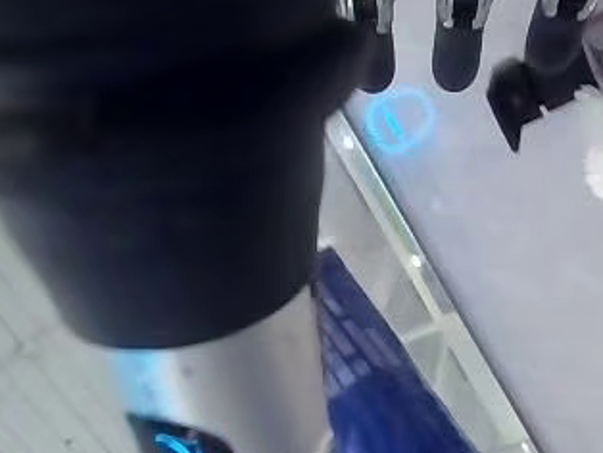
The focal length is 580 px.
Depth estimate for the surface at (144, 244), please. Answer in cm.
6.0cm.
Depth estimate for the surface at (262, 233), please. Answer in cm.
6.5cm.
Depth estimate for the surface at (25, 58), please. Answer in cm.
5.2cm.
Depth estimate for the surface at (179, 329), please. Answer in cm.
6.7cm.
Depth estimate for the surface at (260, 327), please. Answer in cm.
7.0cm.
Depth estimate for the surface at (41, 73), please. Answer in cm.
5.2cm.
